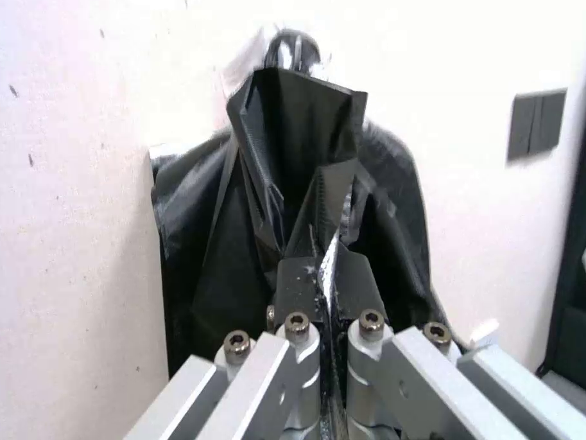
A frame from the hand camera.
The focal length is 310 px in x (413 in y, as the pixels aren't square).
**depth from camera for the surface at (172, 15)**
Approx. 27.8 centimeters

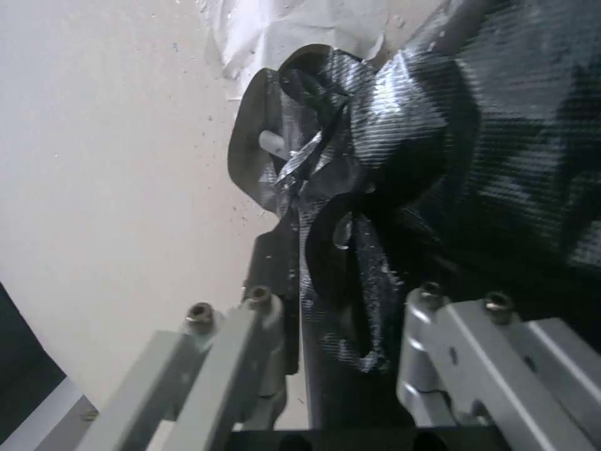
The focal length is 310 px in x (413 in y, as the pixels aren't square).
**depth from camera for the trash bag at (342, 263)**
Approx. 10.9 centimeters

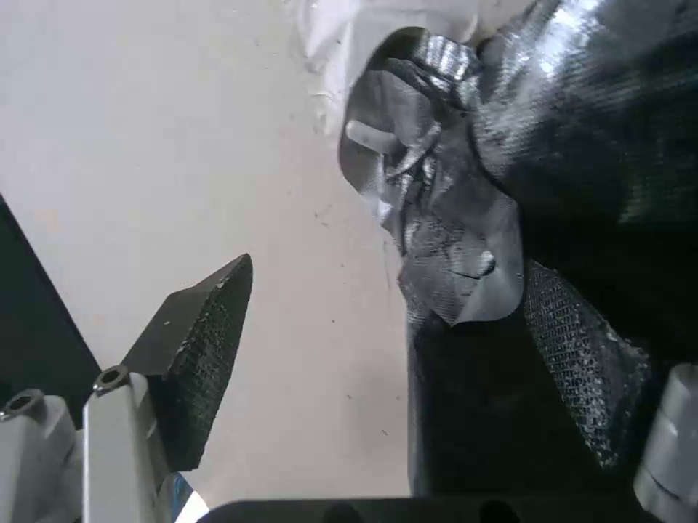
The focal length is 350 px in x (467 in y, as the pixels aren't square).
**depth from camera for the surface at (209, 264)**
Approx. 29.9 centimeters

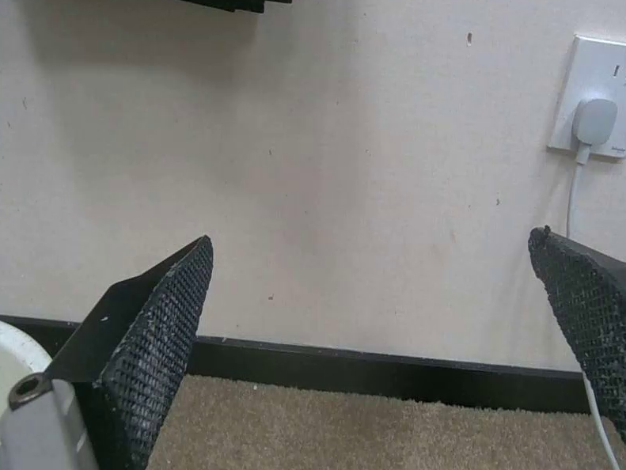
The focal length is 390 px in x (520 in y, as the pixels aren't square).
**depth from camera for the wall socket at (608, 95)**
Approx. 36.1 centimeters

